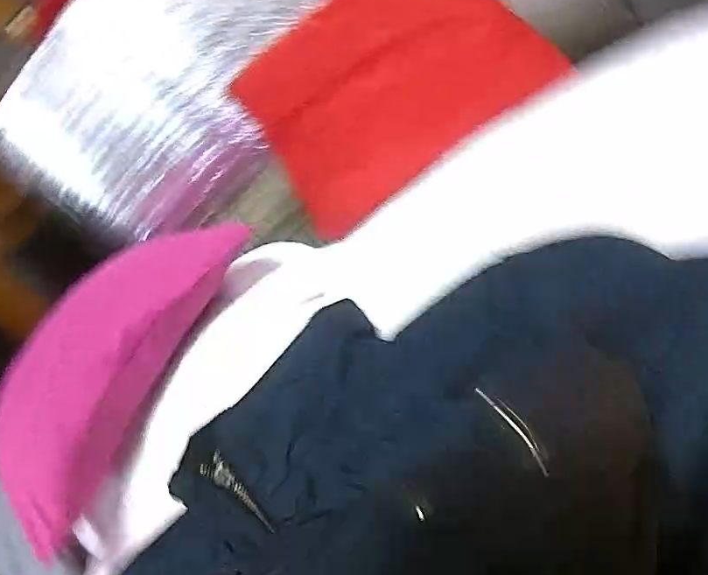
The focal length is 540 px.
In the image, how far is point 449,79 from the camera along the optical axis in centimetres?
62.0

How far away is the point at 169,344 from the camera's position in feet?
1.759

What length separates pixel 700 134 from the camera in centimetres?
29.7

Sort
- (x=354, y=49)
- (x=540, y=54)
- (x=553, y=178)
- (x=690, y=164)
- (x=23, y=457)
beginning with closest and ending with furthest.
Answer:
(x=690, y=164) → (x=553, y=178) → (x=23, y=457) → (x=540, y=54) → (x=354, y=49)

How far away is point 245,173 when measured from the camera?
0.918 metres

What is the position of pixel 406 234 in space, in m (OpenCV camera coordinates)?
(0.047, -0.049, 0.489)

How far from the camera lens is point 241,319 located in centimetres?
55.6

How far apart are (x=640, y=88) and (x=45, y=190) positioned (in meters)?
0.968

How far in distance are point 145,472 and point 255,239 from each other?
0.520 m

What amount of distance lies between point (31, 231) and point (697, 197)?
3.445 feet

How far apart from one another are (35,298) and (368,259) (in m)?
0.670

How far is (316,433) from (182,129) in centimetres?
73.5

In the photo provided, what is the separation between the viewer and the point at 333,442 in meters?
0.280

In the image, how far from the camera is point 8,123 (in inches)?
32.82

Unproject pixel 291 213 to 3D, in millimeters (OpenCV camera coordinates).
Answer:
(-110, -136, 959)

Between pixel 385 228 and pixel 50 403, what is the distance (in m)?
0.382

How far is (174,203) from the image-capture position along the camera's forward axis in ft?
3.074

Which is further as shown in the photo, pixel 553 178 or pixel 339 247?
pixel 339 247

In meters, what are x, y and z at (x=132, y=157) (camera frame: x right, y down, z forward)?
(-0.388, -0.252, 0.892)

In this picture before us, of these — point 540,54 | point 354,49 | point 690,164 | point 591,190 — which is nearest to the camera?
point 690,164

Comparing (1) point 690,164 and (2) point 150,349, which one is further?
(2) point 150,349

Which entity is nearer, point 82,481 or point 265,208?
point 82,481

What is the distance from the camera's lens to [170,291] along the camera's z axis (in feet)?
1.681
